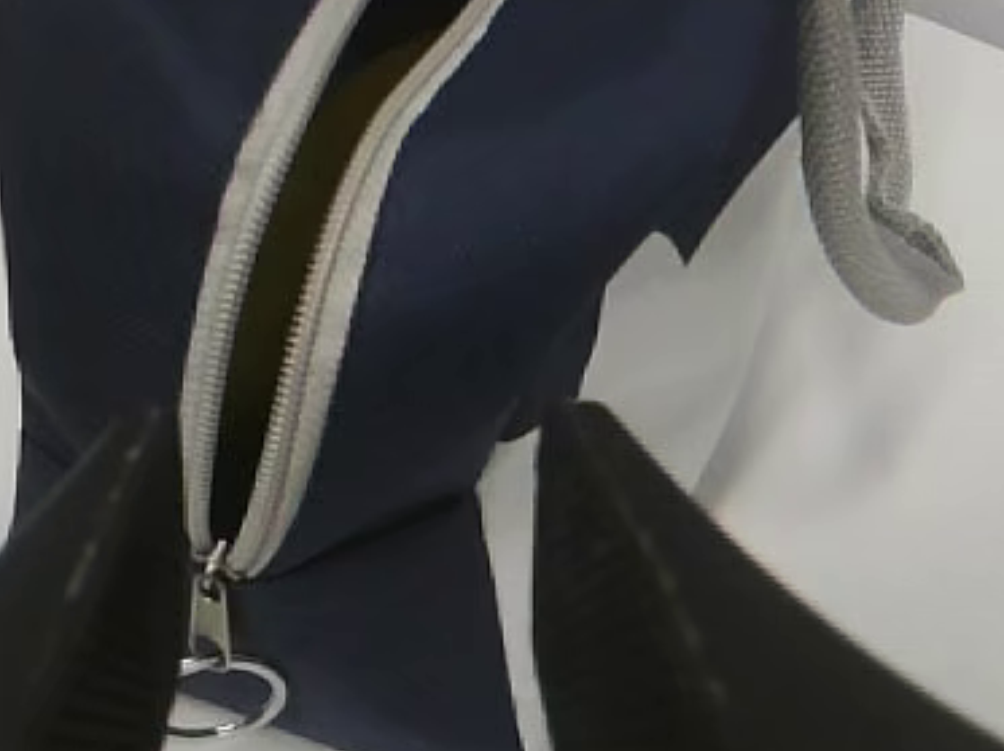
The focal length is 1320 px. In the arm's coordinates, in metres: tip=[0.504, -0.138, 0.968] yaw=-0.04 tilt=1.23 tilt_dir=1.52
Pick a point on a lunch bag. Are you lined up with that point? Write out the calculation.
Lunch bag: at (582, 79)
Where the gripper would land, going straight down: below the image
Error right in the image ≈ 0.038 m
Error up in the image ≈ 0.096 m
Image right, in the arm's axes = (cos(yaw), sin(yaw)) = (cos(-0.04), sin(-0.04)) = (0.999, -0.040)
Image up, in the arm's axes = (-sin(yaw), cos(yaw)) = (0.040, 0.999)
Move = error right × image right + error up × image up = 0.038 × (0.999, -0.040) + 0.096 × (0.040, 0.999) = (0.042, 0.094) m
Goal = tip + move = (0.504, -0.138) + (0.042, 0.094) = (0.546, -0.044) m
Distance to move = √(0.042² + 0.094²) = 0.103 m
Lined up (within 0.02 m)? 0.103 ≥ 0.02, so no
